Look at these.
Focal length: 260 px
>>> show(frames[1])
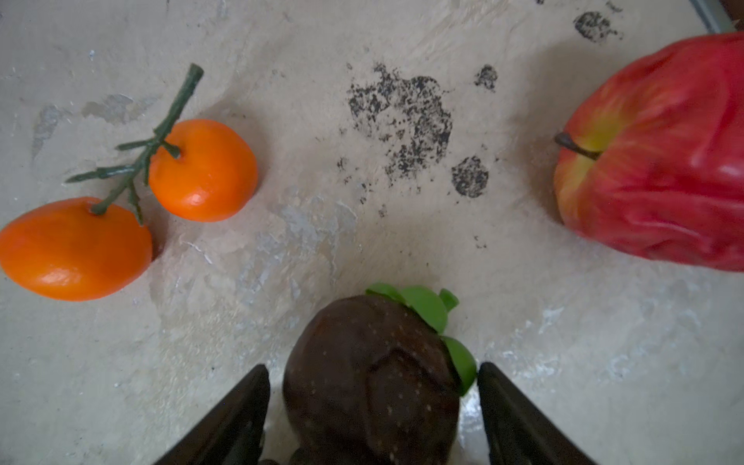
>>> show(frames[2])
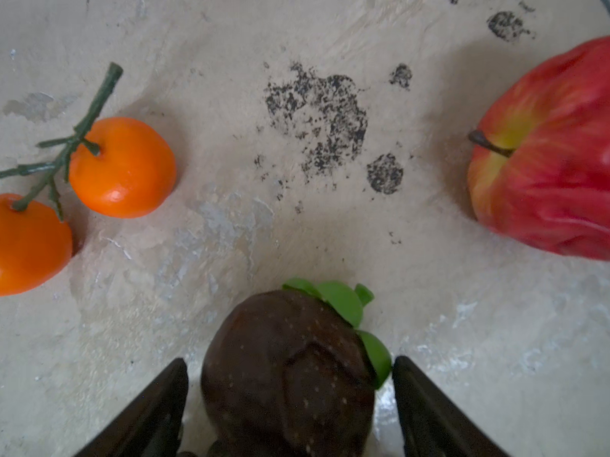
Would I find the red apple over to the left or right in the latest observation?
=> Right.
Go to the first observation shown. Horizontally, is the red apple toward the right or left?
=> Right.
